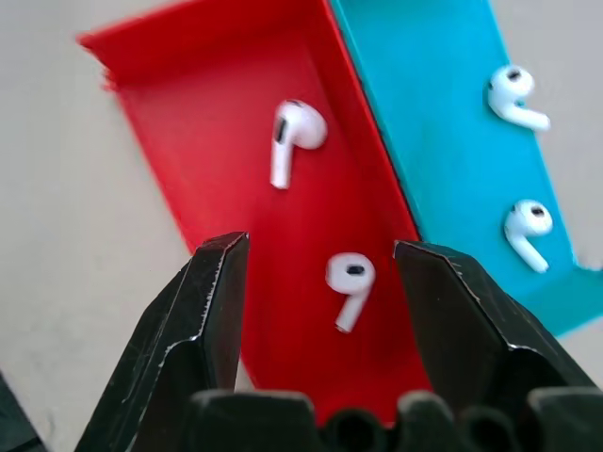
depth reading for the tray at (208, 123)	5 in.
spatial distance the point at (483, 250) to the tray at (208, 123)	5 in.
depth to the point at (87, 261)	5 in.
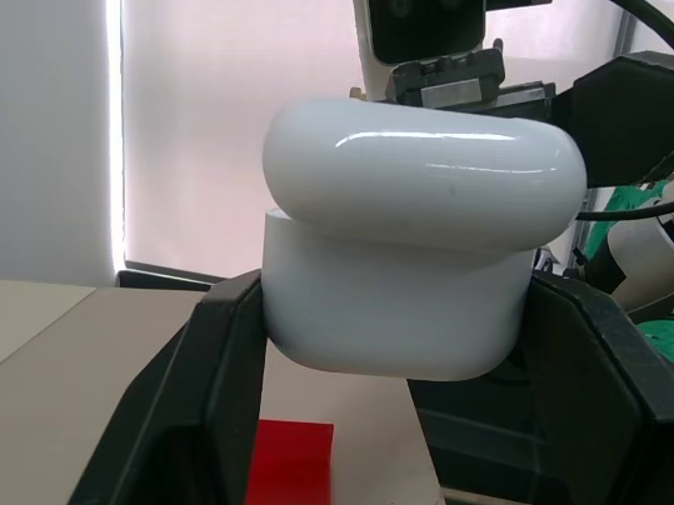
depth reading for the point at (594, 313)	3 in.
spatial distance the point at (594, 313) to the point at (439, 34)	4 in.
depth to the white case at (413, 251)	3 in.
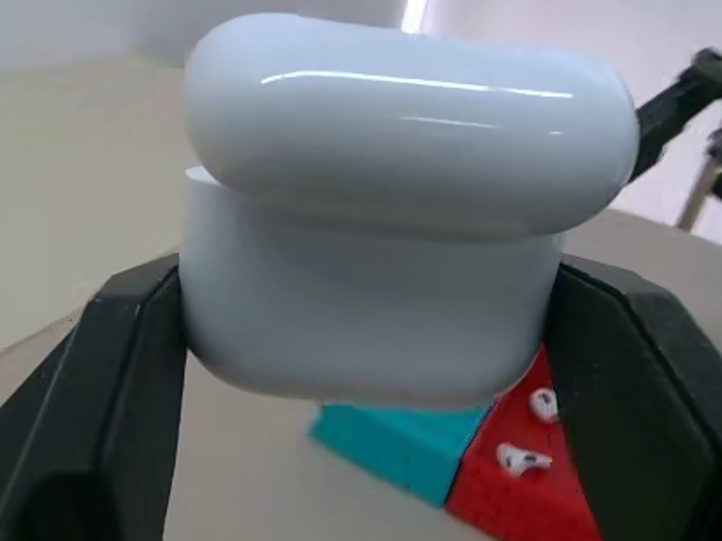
depth reading for the point at (396, 158)	3 in.
spatial distance the white case at (401, 227) to the point at (218, 160)	1 in.
depth to the white case at (401, 227)	3 in.
